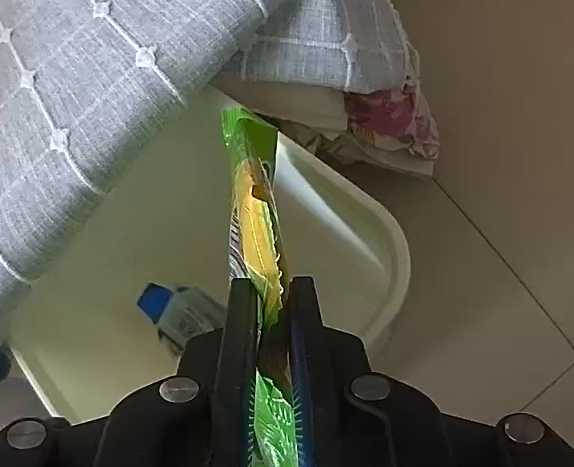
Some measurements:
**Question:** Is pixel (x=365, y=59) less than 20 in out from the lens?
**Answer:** yep

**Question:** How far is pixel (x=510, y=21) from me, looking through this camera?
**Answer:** about 21.8 in

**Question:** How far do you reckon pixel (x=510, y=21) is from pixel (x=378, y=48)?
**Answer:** about 14.0 in

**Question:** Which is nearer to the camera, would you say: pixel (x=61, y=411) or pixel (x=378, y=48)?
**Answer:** pixel (x=61, y=411)

